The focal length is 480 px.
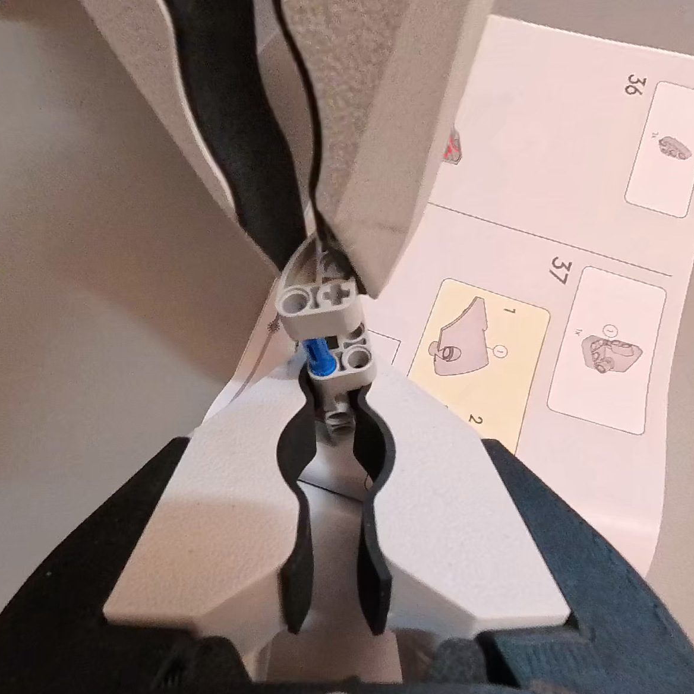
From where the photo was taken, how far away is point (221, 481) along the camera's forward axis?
0.081 metres

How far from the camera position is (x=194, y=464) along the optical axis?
0.280 ft

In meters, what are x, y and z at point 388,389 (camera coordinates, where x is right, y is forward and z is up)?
(0.009, 0.109, -0.011)

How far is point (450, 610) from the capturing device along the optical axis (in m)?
0.062

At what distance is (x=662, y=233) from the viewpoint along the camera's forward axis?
169 mm

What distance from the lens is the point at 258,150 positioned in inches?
3.32

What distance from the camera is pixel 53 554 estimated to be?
0.222 ft

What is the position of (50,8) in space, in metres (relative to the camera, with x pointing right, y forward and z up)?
(-0.128, 0.217, 0.142)

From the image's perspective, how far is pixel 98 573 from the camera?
0.065m

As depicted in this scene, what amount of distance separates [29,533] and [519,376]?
0.160 meters

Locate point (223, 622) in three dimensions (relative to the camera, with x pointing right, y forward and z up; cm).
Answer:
(-1.7, 6.1, -3.8)

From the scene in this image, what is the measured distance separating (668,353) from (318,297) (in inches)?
4.85

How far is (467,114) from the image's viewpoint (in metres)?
0.189

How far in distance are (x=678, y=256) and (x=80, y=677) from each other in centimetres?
19.3

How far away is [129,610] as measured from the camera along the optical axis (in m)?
0.060
